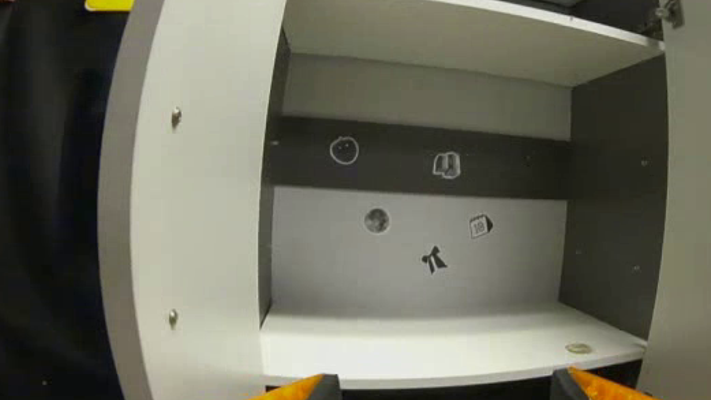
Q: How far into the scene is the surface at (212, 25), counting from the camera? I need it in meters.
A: 0.202 meters
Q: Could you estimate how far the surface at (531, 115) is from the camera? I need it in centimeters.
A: 68.9 centimeters
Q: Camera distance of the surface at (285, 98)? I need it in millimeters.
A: 676 millimeters
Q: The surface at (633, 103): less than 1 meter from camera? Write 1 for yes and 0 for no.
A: 1
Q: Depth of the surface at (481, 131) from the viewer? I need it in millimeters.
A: 686 millimeters
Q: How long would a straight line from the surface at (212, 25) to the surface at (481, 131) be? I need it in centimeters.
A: 56.2 centimeters
